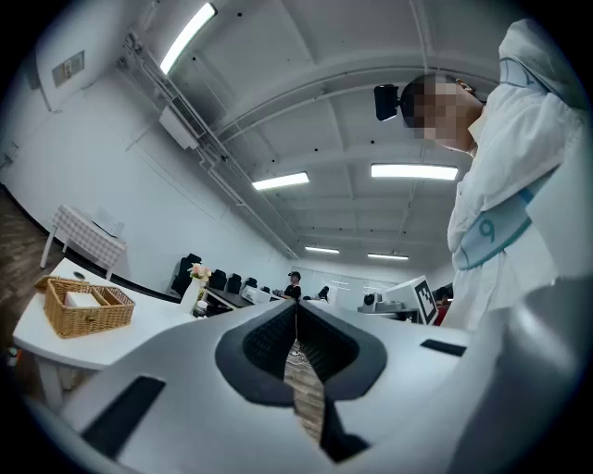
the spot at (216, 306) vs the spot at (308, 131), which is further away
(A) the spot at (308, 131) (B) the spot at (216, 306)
B
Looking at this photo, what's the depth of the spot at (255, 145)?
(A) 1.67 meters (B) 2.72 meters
B
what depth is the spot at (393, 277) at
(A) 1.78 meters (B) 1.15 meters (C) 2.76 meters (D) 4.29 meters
D
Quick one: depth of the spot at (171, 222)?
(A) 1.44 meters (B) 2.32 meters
B
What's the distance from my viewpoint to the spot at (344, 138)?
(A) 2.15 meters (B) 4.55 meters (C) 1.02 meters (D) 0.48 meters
A
